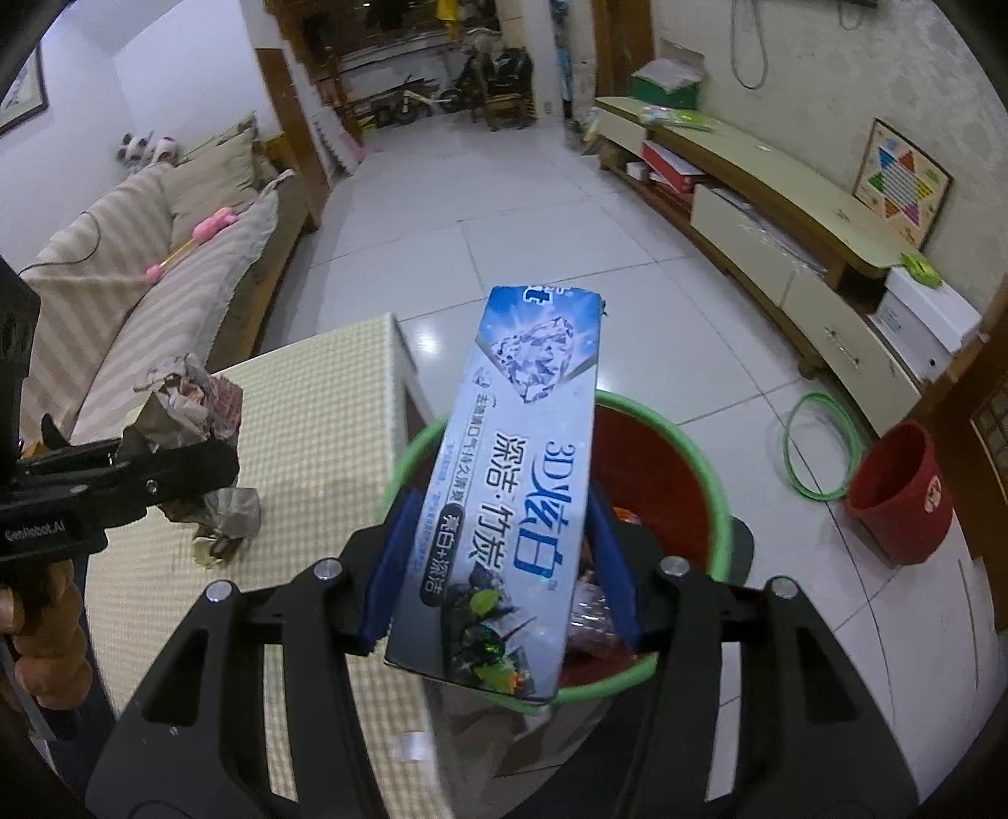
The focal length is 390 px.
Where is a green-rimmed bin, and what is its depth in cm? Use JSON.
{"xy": [646, 462], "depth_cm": 30.6}
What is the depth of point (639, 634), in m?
0.062
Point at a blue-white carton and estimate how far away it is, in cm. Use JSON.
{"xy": [481, 615], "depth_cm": 9.0}
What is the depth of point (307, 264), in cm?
151.8
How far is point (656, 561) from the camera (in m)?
0.077
